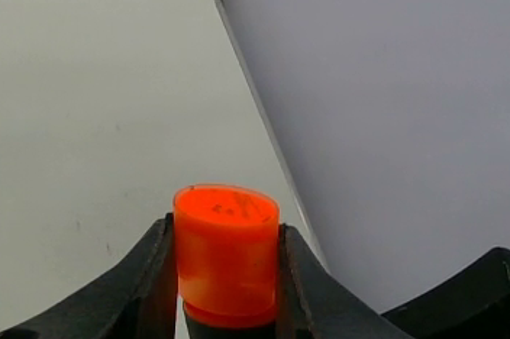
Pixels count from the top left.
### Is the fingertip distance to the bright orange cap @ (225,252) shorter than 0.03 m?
yes

